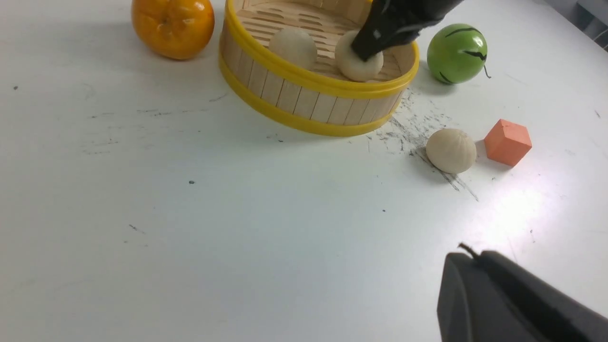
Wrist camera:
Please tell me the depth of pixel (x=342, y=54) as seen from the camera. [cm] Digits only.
47.1
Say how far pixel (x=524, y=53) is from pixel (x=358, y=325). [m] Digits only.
0.625
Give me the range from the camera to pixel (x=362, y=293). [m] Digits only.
0.342
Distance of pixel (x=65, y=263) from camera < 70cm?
yep
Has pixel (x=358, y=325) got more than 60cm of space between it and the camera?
nope
